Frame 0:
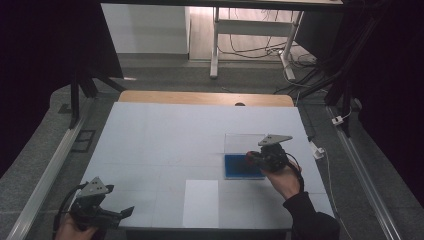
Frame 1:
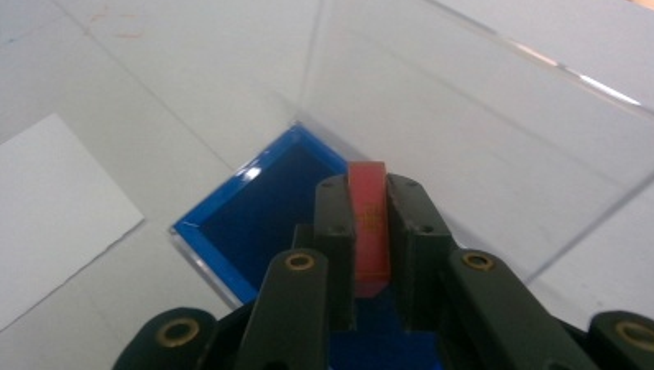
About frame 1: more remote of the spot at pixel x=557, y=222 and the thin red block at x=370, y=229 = The spot at pixel x=557, y=222.
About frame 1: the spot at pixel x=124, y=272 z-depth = 0.176 m.
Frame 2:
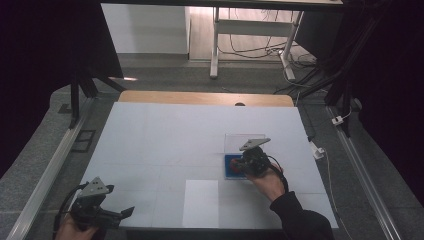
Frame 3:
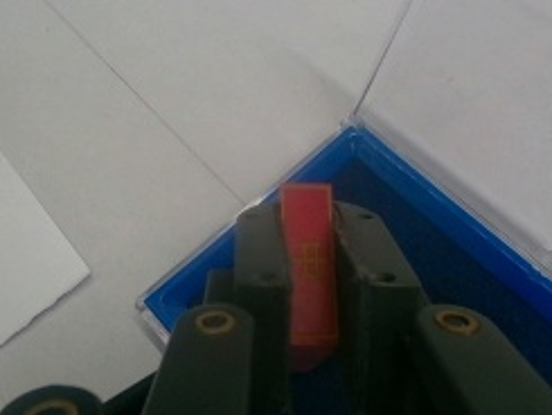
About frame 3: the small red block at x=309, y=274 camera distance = 0.095 m.
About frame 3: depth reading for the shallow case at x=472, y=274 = 0.132 m.
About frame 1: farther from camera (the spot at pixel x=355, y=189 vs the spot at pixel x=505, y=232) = The spot at pixel x=505, y=232.
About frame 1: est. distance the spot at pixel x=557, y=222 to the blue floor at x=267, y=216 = 0.147 m.
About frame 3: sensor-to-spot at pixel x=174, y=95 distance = 0.180 m.
